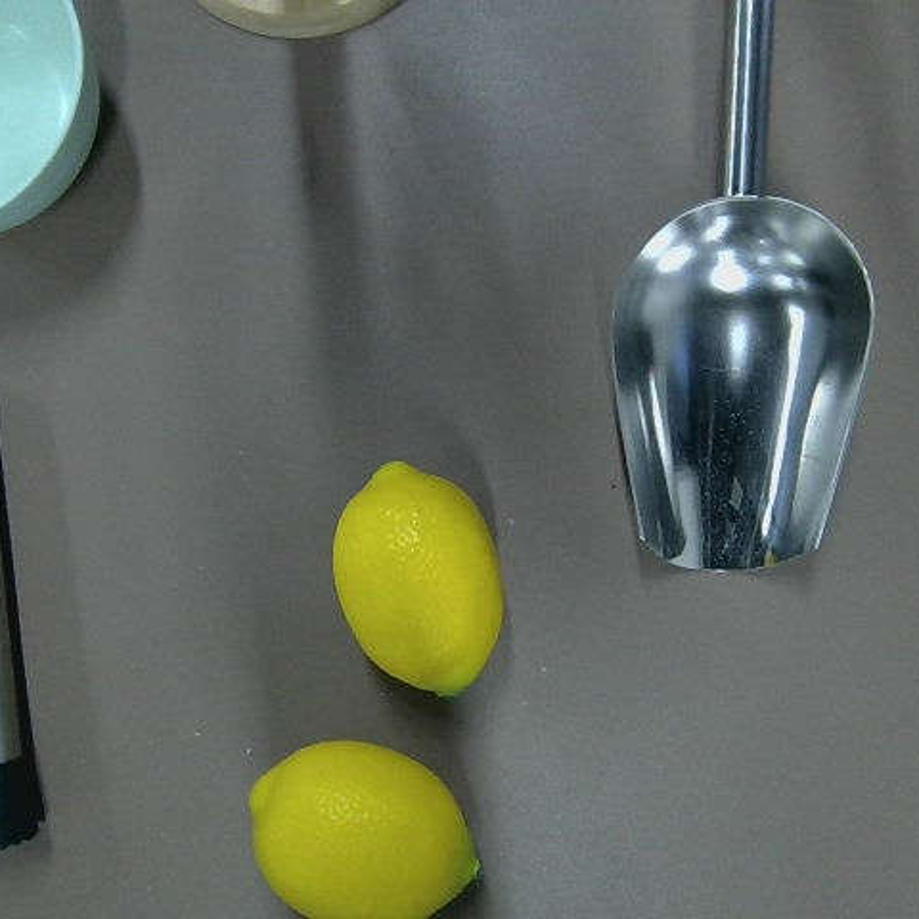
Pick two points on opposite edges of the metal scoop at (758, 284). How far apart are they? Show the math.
Physical size ≈ 9.0 cm
Edge pixels: (623, 284), (868, 284)
Size in the image = 868 − 623 = 245 px
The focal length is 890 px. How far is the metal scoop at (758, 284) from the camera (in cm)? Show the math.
Distance from the camera = focal length × physical size ÷ size in the image = 890 × 9.0 ÷ 245 = 32.7 cm
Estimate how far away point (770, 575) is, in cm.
36.7
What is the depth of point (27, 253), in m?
0.418
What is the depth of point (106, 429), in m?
0.408
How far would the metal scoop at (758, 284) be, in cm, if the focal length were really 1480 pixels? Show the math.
Distance from the camera = focal length × physical size ÷ size in the image = 1480 × 9.0 ÷ 245 = 54.4 cm
